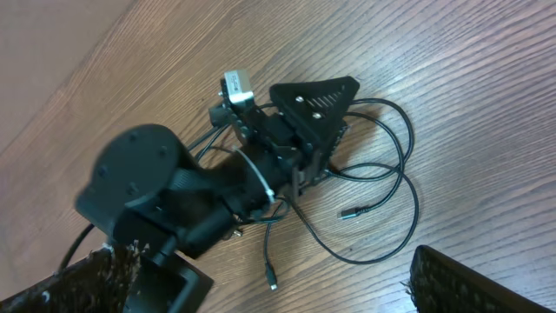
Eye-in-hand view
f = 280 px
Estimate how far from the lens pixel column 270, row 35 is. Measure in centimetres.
About 40.6cm.

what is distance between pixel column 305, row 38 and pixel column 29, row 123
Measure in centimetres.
About 76.4cm.

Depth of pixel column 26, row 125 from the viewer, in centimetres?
About 73.2cm.

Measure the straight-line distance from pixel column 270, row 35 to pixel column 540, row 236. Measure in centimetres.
About 39.8cm.

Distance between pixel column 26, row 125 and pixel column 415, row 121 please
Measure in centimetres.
About 91.3cm.

